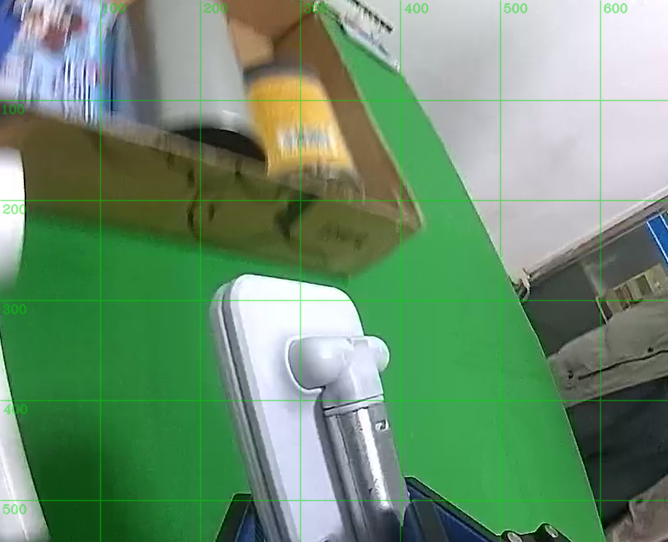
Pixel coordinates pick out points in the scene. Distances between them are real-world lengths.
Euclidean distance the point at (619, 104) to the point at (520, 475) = 153 centimetres
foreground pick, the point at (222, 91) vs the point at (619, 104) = the point at (222, 91)
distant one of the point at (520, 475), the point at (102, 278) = the point at (520, 475)
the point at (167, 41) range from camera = 26 centimetres
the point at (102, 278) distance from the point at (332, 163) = 14 centimetres
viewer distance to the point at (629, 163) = 180 centimetres
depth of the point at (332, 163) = 29 centimetres
